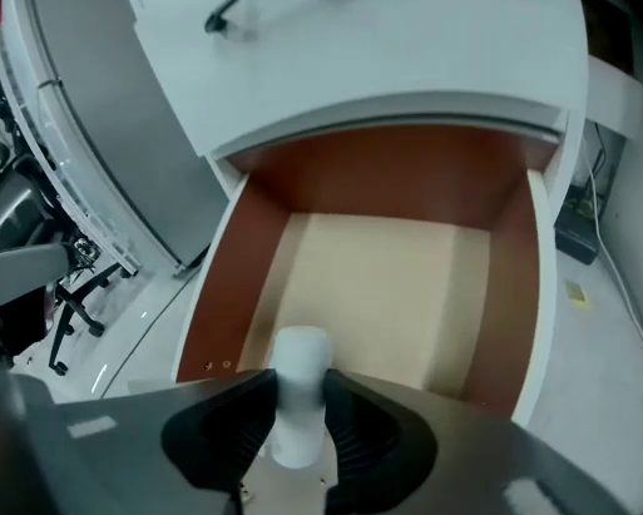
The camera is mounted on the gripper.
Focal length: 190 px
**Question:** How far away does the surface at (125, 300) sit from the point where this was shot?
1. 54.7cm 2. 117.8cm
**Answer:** 1

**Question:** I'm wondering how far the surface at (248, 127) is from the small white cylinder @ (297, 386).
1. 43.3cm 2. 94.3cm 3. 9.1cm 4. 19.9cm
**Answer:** 4

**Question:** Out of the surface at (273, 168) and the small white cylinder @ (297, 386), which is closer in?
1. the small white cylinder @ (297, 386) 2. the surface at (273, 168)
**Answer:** 1

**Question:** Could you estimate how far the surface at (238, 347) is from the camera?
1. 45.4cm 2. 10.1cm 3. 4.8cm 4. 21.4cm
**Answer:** 4

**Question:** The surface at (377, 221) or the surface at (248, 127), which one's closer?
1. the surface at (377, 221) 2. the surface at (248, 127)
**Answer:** 2

